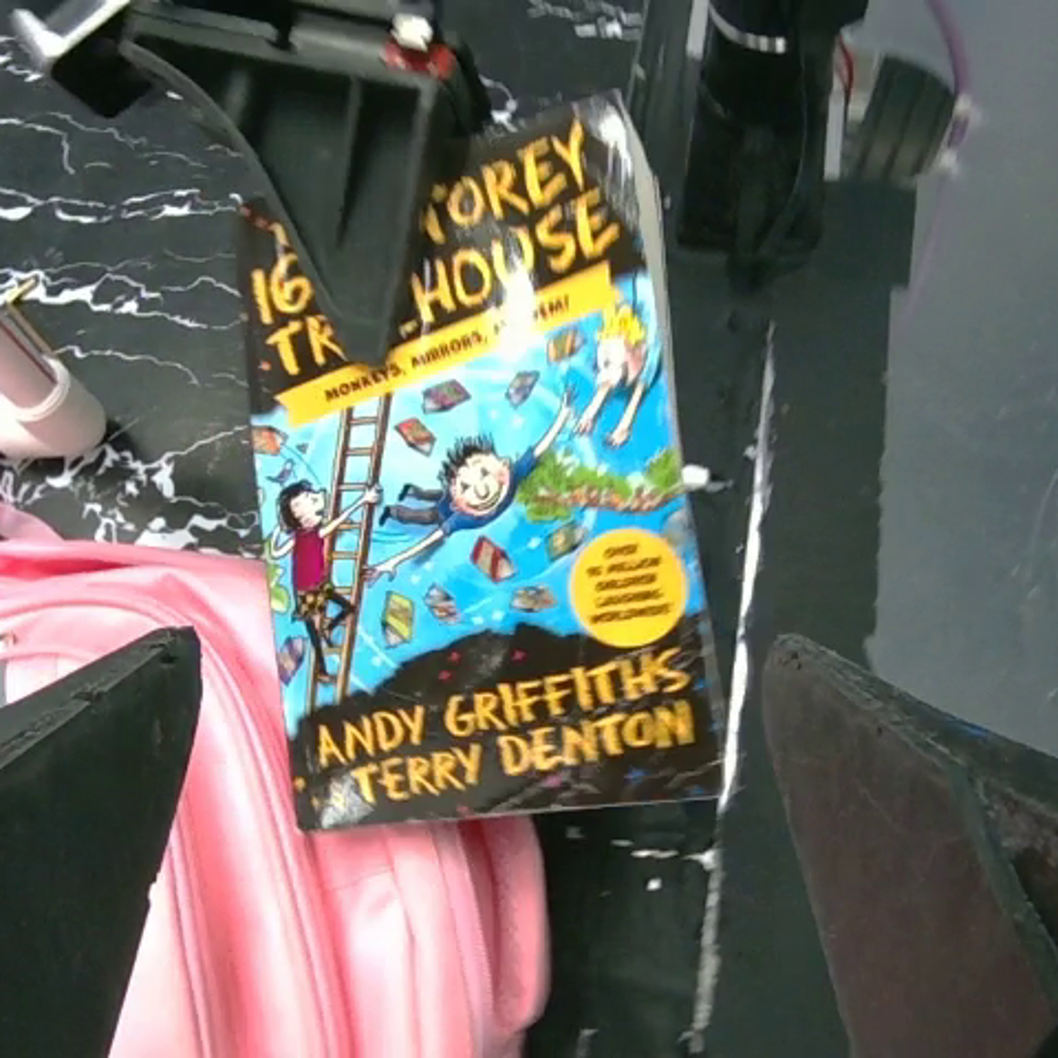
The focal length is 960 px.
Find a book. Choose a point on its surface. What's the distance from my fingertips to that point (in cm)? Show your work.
Where the fingertips would meet: at (476, 652), depth ≈ 14.9 cm
Book: at (479, 541), depth ≈ 27.8 cm
Forward = object depth − fingertip depth = 27.8 − 14.9 = 12.9 cm
Right of the fingertips ≈ -0.1 cm
Down from the fingertips ≈ -1.7 cm
Total distance = √(forward² + right² + down²) = √(12.9² + (-0.1)² + (-1.7)²) = 13.0 cm
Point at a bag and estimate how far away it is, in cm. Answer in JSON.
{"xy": [349, 942], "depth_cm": 29.6}
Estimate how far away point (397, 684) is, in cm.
28.5
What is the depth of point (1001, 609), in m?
0.40
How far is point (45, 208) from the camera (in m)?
0.54
